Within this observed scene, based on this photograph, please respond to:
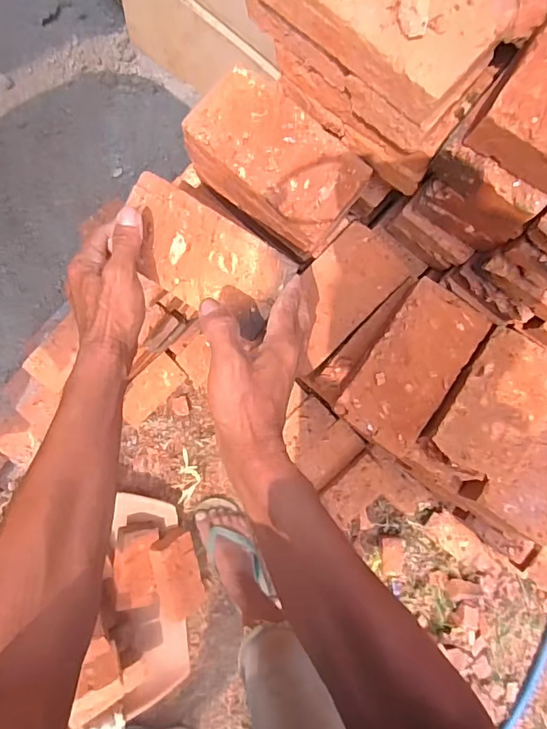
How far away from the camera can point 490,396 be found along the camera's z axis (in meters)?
0.451

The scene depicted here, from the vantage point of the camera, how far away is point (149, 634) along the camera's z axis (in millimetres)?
1023

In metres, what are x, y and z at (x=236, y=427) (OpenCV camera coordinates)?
(-0.025, 0.040, 0.316)

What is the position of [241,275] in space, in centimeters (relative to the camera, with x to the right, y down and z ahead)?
(-2.8, -7.6, 39.3)

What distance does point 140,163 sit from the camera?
0.951 m

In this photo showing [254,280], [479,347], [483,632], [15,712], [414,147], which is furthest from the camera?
[483,632]

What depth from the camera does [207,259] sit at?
1.297 feet

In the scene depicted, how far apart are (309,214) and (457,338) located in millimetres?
187

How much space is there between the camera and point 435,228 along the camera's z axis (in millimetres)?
459

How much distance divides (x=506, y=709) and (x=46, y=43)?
1693mm

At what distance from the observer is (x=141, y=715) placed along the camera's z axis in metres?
0.999

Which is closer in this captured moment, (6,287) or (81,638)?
(81,638)

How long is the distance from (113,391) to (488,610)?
3.863 feet

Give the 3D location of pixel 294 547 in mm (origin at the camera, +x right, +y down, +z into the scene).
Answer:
(12, 115, 316)

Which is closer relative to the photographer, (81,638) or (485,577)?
(81,638)

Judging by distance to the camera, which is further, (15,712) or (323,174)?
(323,174)

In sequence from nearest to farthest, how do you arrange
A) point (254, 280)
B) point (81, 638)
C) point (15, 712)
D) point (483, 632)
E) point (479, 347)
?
point (15, 712) → point (81, 638) → point (254, 280) → point (479, 347) → point (483, 632)

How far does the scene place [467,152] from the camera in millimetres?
325

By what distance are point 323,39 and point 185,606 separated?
1024 mm

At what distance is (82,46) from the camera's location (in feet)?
2.945

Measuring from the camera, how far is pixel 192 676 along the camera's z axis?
3.446 ft

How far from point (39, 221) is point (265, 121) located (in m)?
0.664

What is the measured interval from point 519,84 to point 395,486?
1014 millimetres
